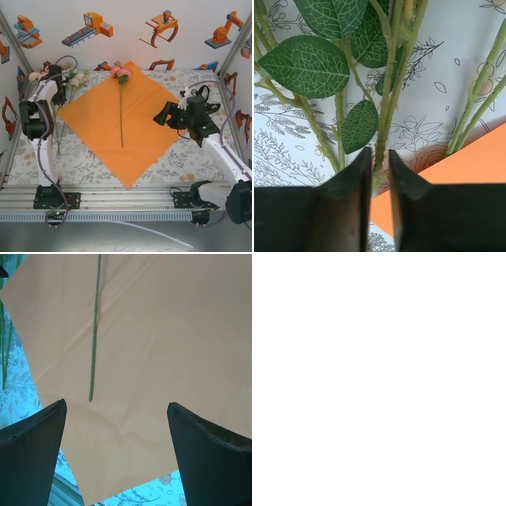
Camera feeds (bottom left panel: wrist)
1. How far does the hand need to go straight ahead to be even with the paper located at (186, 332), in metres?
0.150 m or so.
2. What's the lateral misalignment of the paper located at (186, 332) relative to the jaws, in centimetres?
Roughly 9.4 cm right for the paper located at (186, 332).
